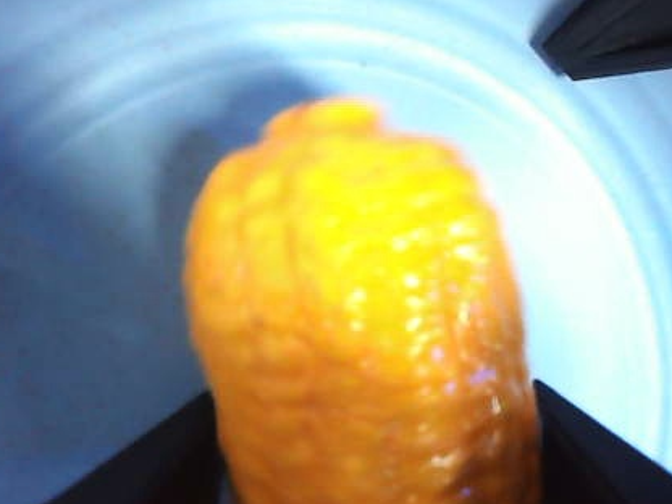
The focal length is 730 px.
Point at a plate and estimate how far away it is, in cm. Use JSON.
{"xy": [88, 21], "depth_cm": 13.1}
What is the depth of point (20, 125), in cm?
13.4
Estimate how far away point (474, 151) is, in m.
0.167
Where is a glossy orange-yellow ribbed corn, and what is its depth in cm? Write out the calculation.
Location: (351, 285)
Opposite edges: (212, 389), (520, 342)
Size in pixels = √((520 - 212)² + (389 - 342)²) = 312 px
Actual size ≈ 4.7 cm
Distance = focal length · actual size / size in pixels = 730 · 4.7 / 312 = 11.0 cm
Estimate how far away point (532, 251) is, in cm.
17.0
